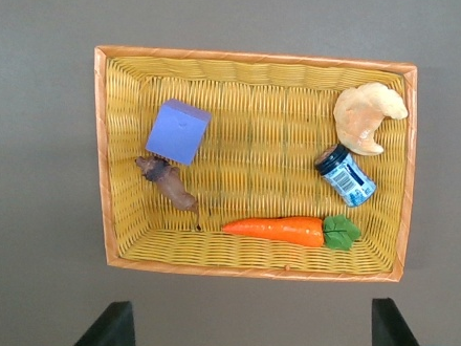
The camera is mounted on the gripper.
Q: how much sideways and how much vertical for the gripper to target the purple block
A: left by 4.6 inches / up by 1.7 inches
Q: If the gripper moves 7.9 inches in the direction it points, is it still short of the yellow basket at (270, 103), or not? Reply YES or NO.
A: YES
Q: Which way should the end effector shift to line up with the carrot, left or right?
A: right
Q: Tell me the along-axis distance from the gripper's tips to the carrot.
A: about 15.1 inches
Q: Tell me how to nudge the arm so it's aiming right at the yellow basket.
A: right by 0.0 inches / up by 3.5 inches
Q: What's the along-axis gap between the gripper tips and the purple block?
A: about 13.6 inches
